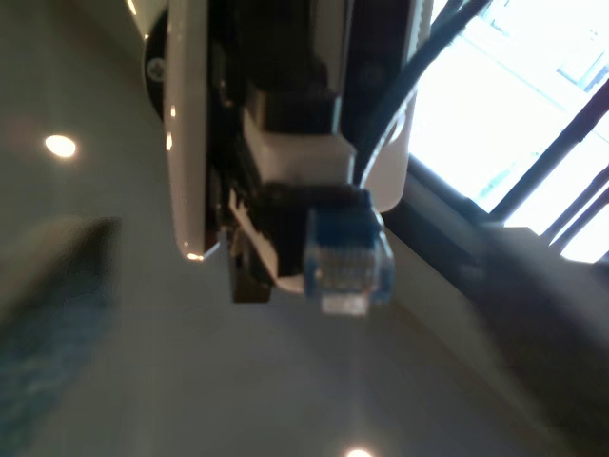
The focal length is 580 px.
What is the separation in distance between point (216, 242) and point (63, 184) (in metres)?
2.14

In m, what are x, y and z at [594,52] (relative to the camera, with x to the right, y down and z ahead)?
(1.181, -0.726, 2.365)

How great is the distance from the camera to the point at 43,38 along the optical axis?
7.116ft

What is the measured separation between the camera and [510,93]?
2411 mm

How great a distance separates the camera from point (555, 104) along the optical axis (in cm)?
234.2

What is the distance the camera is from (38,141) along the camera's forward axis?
2110 mm

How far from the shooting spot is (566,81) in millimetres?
2355

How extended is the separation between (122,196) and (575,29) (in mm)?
1944

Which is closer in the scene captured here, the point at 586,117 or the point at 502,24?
the point at 586,117

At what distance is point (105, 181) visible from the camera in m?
2.08

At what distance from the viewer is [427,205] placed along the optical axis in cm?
213.3

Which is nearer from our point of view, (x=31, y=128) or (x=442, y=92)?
(x=31, y=128)

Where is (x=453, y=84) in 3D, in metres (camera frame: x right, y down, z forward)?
(0.647, -0.634, 2.497)

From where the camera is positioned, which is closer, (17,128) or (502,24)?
(17,128)

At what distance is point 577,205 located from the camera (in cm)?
210.2

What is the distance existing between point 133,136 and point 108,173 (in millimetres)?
162

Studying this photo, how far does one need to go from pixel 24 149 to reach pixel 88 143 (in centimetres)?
22.5

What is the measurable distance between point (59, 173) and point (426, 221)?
1.33 m

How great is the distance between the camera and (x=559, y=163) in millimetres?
2112

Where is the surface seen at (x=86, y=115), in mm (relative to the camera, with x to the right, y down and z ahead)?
(-791, -426, 2137)

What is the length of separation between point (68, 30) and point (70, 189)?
608 mm
